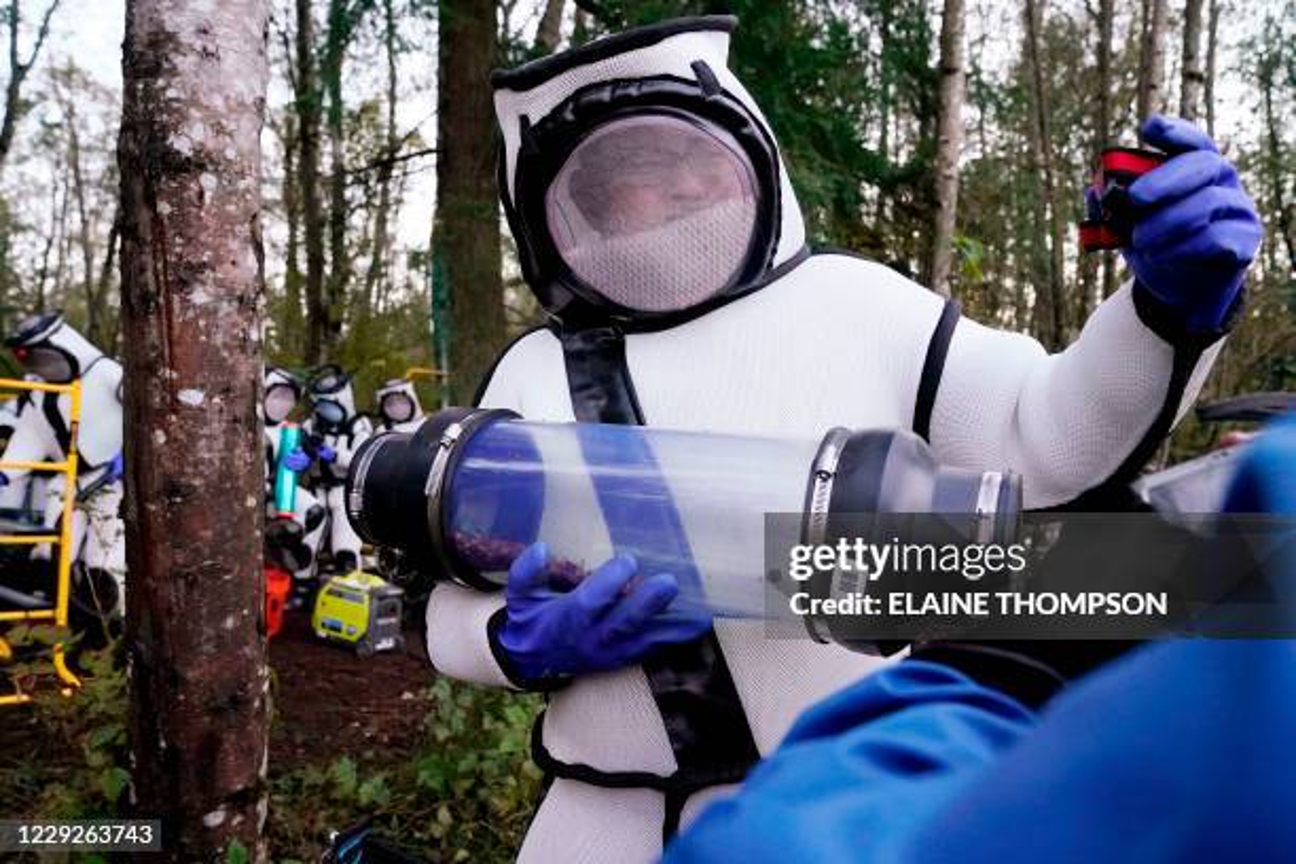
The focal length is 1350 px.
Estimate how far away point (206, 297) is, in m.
1.744
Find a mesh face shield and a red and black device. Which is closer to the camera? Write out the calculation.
Mesh face shield: pixel (655, 210), depth ≈ 135.0 cm
Red and black device: pixel (1114, 195), depth ≈ 103.9 cm
Depths: 103.9 < 135.0
Closer: red and black device
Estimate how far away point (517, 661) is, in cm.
124.7
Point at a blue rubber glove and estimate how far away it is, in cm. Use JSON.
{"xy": [587, 617], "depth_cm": 116.2}
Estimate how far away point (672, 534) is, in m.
1.190
